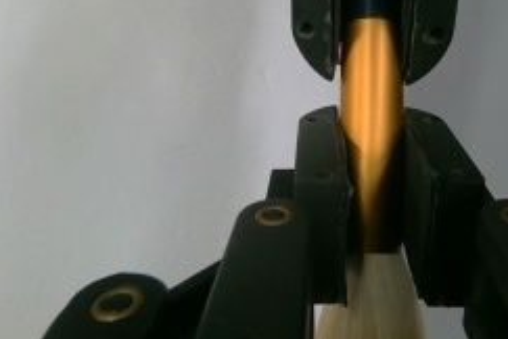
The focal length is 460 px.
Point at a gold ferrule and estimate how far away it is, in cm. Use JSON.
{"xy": [373, 116], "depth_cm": 9.2}
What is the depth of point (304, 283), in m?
0.06
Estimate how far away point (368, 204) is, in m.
0.09
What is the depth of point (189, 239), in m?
0.18
